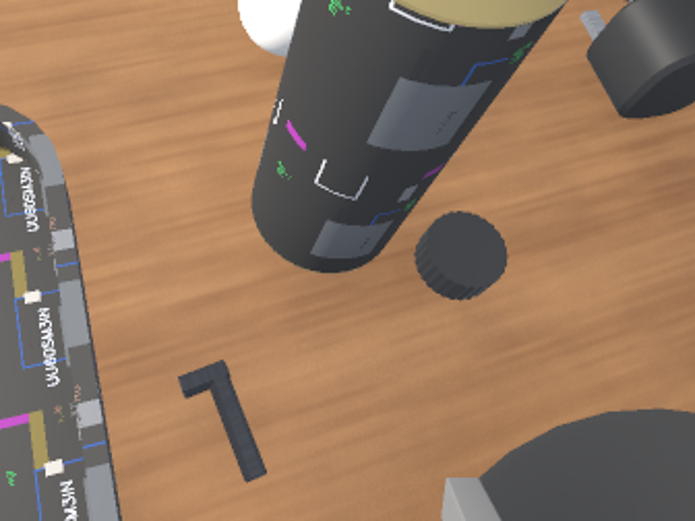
closer to viewer the cap at (460, 255) vs the can at (406, 36) ... the can
nearer the camera, the charger at (660, 50) or the hex key at (228, 414) ... the hex key
distant one of the surface at (247, 435), the surface at (243, 71) ... the surface at (243, 71)
farther target (the surface at (23, 321), the surface at (650, 81)) ... the surface at (650, 81)
the can at (406, 36) to the cap at (460, 255) dist ... 123 mm
range offset the surface at (255, 193) behind the surface at (56, 443) ... 34 mm
